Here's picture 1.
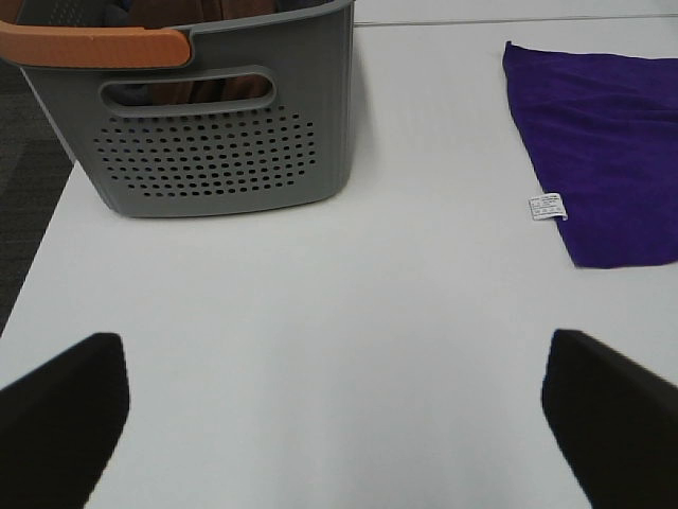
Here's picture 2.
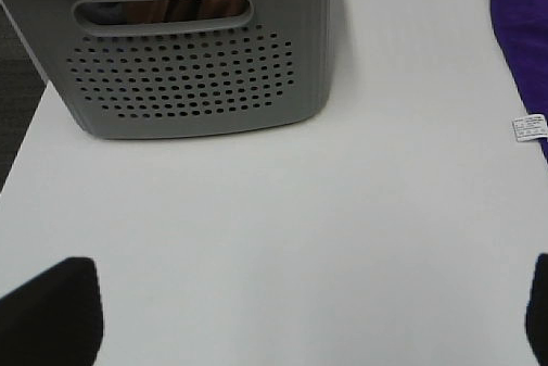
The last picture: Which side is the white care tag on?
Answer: Right
